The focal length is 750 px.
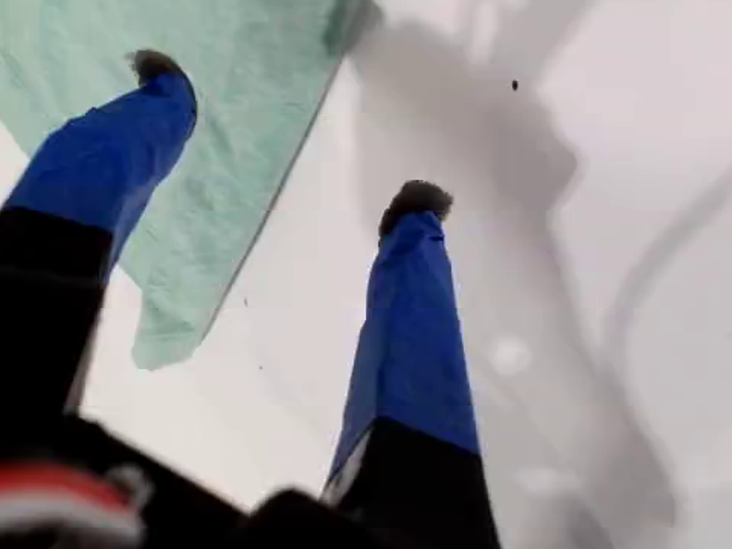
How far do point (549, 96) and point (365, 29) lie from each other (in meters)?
0.06

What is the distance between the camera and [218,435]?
31.7cm

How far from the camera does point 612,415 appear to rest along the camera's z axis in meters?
0.23

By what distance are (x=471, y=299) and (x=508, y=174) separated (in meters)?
0.04

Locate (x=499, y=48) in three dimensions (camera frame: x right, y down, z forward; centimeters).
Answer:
(3.6, -6.2, 20.3)

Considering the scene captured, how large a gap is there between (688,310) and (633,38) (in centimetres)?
7.5

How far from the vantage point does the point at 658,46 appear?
0.611 ft

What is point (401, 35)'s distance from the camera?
0.21 m

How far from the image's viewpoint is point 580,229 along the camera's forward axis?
0.21 meters

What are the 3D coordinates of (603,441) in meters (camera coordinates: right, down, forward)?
(0.073, 0.052, 0.231)

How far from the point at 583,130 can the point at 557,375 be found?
7.6 cm

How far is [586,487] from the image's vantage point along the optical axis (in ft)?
0.78

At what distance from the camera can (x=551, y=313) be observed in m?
0.22

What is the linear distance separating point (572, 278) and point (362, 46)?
3.63 inches

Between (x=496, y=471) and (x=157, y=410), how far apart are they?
16.0 centimetres

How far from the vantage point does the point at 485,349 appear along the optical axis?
237 millimetres

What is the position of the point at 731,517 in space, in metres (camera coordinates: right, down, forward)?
(0.108, 0.072, 0.221)

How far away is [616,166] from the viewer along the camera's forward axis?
20.0cm
